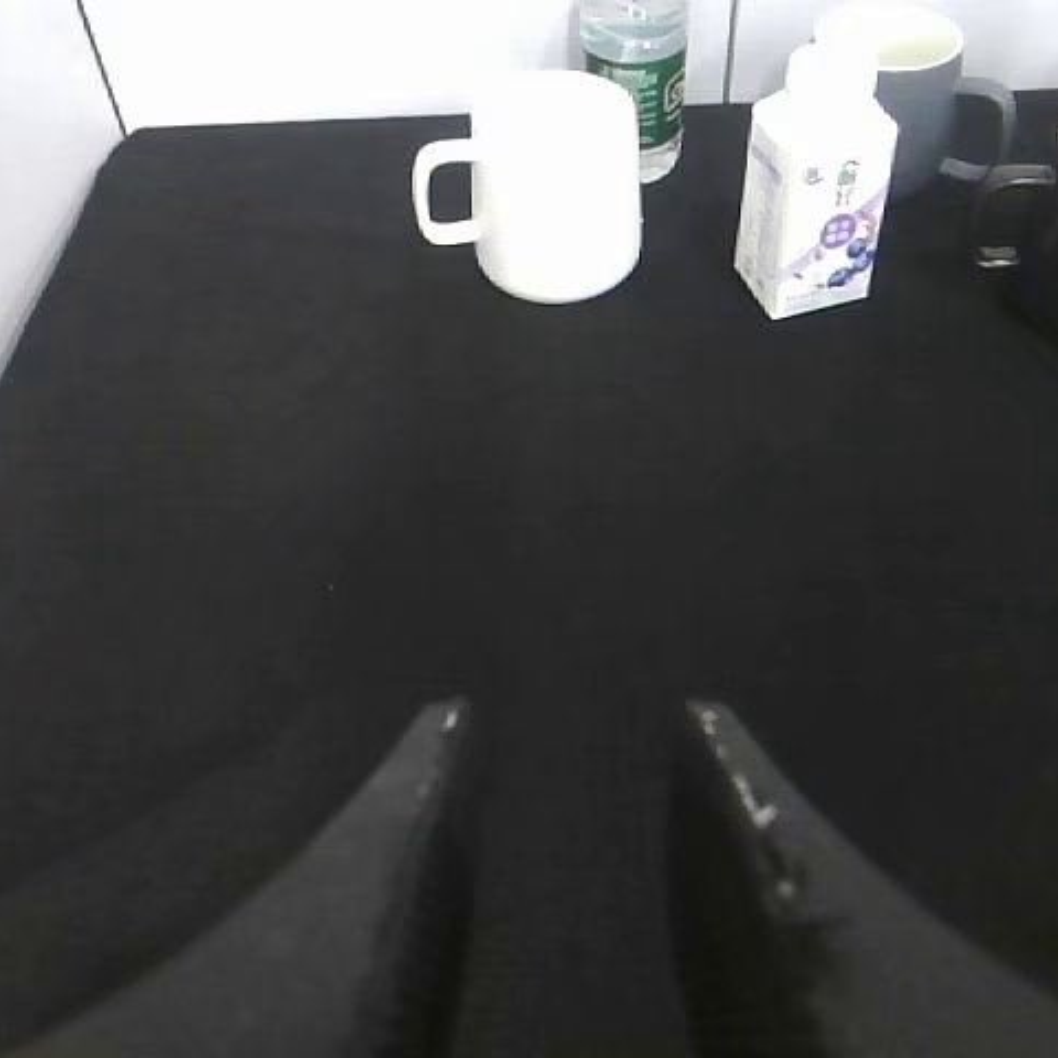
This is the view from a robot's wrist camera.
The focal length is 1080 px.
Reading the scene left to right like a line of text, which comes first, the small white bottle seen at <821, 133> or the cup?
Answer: the cup
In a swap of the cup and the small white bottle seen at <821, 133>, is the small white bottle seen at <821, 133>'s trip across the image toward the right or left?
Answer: left
